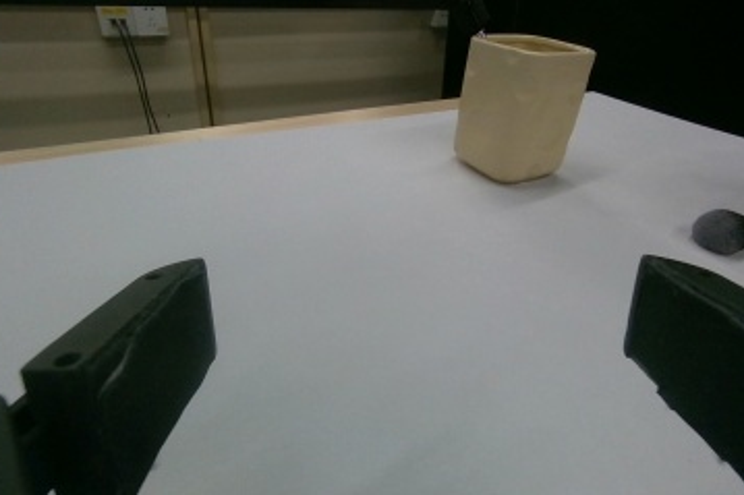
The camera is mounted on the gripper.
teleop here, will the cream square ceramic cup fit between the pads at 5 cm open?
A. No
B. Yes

A. No

